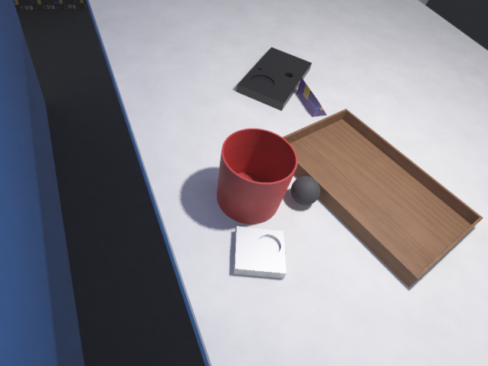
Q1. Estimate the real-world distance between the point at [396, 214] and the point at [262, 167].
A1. 0.22 meters

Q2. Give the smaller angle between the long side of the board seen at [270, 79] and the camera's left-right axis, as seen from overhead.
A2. 65°

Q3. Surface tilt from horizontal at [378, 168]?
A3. 0°

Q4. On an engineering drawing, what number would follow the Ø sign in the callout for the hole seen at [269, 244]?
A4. 0.03 meters

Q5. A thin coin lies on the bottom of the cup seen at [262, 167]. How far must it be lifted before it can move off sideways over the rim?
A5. 0.09 meters

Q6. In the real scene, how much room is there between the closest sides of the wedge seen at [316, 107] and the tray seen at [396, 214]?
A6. 0.02 meters

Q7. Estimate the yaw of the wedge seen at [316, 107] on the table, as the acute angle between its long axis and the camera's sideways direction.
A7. 70°

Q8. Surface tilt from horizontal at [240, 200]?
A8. 88°

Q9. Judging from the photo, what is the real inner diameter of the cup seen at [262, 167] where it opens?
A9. 0.09 meters

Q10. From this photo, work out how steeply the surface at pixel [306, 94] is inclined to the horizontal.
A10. 90°

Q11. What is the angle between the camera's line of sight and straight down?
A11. 41°

